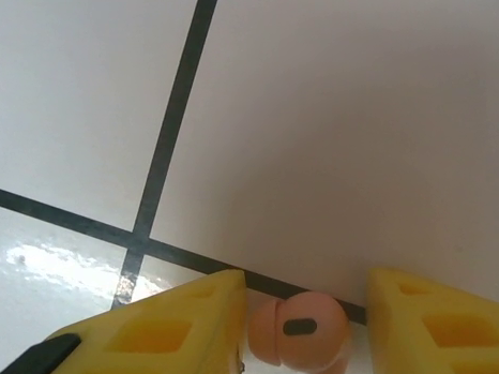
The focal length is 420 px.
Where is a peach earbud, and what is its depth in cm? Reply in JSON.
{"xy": [301, 333], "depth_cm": 8.5}
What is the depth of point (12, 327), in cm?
9.7
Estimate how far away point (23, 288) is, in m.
0.096
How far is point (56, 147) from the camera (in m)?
0.091
